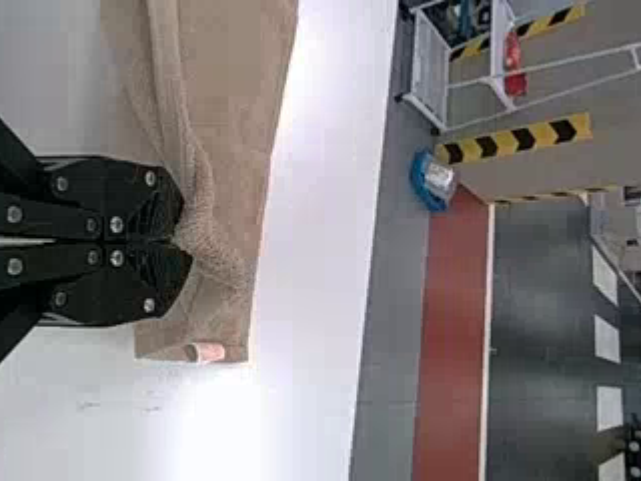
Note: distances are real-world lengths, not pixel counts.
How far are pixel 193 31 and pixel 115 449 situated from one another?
357mm

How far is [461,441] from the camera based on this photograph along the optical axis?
99.42 inches

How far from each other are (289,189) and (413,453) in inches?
80.36

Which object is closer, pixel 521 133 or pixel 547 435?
pixel 521 133

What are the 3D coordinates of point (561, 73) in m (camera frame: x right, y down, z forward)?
(1.210, -0.840, 2.113)

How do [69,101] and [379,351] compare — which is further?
[379,351]

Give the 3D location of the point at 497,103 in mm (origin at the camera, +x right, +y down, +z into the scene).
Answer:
(956, -741, 2297)

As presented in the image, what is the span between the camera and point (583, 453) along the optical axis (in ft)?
15.743

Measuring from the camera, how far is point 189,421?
1.240 feet

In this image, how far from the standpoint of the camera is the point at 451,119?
8.144ft

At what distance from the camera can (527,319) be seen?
11.823 feet

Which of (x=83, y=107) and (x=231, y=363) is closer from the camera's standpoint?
(x=83, y=107)

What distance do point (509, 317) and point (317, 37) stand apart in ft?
10.504

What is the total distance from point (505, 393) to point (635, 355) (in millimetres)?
7500

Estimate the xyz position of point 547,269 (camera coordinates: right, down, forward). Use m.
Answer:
(2.235, 0.286, 4.171)

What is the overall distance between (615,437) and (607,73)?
21.682ft

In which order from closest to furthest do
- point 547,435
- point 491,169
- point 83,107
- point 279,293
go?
point 83,107 → point 279,293 → point 491,169 → point 547,435

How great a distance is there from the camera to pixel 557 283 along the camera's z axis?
175.04 inches

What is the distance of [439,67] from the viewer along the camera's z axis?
2.471m

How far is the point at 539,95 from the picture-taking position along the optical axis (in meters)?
2.166

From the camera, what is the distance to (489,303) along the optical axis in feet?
9.799

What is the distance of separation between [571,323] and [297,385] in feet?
17.192

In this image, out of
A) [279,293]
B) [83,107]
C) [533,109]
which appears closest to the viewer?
[83,107]
